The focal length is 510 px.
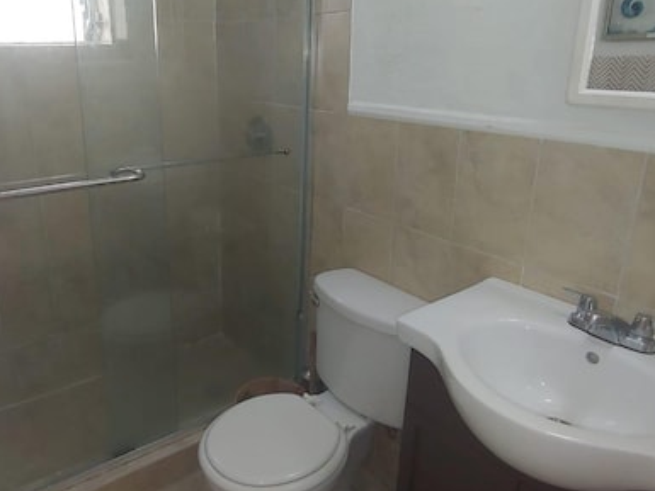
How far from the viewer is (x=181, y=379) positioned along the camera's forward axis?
1.98 meters

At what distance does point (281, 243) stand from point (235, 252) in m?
0.26

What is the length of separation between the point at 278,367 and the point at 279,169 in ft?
2.79

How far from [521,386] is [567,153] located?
52 centimetres

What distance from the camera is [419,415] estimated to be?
1232 millimetres

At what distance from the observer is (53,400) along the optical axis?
196 centimetres

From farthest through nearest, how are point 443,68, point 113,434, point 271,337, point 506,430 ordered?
1. point 271,337
2. point 113,434
3. point 443,68
4. point 506,430

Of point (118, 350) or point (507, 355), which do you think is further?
point (118, 350)

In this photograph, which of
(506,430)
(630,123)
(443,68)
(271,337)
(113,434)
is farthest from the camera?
(271,337)

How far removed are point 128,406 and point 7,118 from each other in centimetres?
111

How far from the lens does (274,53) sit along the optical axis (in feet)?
5.96

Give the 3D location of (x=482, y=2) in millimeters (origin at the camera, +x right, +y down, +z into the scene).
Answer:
(364, -586, 1247)

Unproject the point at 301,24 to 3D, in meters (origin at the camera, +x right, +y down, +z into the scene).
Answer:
(-0.09, -0.76, 1.71)

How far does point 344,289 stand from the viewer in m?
1.58

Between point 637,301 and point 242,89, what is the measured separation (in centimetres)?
144

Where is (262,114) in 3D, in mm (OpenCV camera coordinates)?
(-252, -502, 1908)

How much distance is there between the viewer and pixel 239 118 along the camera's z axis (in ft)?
6.43

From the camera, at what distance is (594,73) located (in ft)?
3.63

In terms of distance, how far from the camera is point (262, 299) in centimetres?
220

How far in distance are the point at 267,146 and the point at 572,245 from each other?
43.9 inches

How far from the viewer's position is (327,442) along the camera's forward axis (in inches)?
56.4

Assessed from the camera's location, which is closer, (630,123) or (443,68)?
(630,123)

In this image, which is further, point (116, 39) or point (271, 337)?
point (271, 337)
